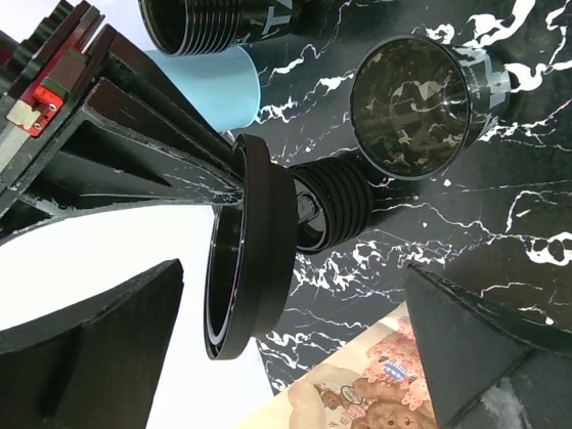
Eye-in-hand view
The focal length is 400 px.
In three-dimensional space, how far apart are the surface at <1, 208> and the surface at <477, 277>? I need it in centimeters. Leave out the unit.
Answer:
34
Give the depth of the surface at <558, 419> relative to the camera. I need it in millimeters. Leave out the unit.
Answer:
61
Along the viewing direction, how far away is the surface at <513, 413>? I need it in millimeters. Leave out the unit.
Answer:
73
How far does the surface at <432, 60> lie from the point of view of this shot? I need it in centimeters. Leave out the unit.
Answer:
32
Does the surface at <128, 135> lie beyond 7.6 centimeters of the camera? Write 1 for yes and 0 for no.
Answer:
1
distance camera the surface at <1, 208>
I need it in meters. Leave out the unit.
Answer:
0.16
